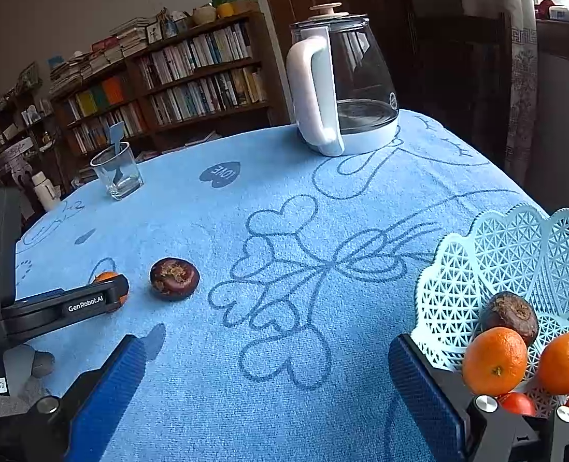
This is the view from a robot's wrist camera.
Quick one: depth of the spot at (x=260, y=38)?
Approximately 148.0 cm.
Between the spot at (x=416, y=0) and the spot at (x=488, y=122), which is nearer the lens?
The spot at (x=488, y=122).
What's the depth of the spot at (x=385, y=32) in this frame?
Approximately 147.0 cm.
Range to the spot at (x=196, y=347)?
Approximately 21.7 cm.
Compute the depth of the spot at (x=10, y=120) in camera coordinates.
Approximately 208.0 cm.
